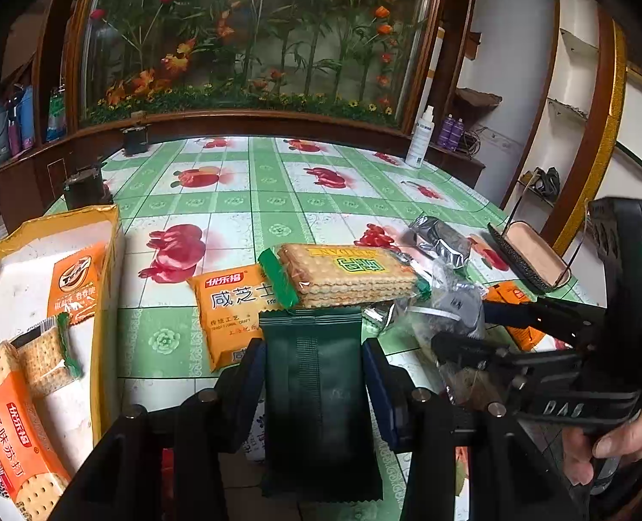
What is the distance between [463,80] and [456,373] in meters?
1.99

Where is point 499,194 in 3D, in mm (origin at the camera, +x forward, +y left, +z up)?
(1393, -1170, 449)

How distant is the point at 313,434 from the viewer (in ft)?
0.30

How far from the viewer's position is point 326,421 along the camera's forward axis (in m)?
0.10

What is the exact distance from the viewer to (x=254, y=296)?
0.17m

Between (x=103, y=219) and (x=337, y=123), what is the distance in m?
1.26

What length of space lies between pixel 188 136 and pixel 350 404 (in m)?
1.28

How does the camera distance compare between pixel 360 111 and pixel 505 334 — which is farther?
pixel 360 111

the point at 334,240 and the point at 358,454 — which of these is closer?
the point at 358,454

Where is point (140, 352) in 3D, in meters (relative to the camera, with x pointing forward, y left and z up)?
(0.135, 0.119, -0.059)

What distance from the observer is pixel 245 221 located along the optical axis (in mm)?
276

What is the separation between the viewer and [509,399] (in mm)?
88

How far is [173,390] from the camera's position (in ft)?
0.40

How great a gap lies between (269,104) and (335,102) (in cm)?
35.2

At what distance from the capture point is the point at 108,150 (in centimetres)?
87.5

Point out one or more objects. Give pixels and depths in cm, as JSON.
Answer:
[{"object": "cracker pack", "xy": [351, 273], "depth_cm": 15.8}, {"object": "dark green snack packet", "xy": [316, 394], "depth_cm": 10.4}, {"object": "orange snack packet", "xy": [227, 313], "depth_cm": 15.4}]

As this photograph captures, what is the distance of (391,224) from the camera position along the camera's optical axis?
334 millimetres

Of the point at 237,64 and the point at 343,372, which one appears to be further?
the point at 237,64
